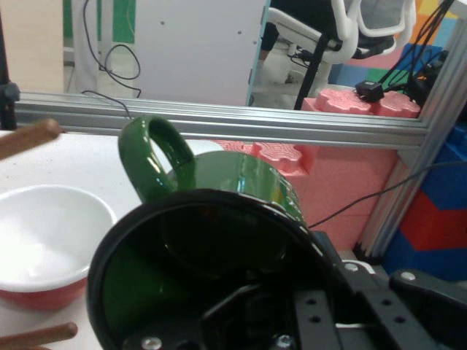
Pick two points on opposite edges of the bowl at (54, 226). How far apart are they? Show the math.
Actual size ≈ 13.8 cm
Edge pixels: (57, 185), (57, 308)
Size in pixels = 308 - 185 = 123 px
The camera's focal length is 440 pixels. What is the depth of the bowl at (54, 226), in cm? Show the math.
Depth = focal length * actual size / size in pixels = 440 * 13.8 / 123 = 49.4 cm
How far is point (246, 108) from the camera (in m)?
1.016
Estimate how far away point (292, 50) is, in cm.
306.9
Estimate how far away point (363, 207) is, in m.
1.324
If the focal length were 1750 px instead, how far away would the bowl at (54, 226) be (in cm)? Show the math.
Depth = focal length * actual size / size in pixels = 1750 * 13.8 / 123 = 196.3 cm
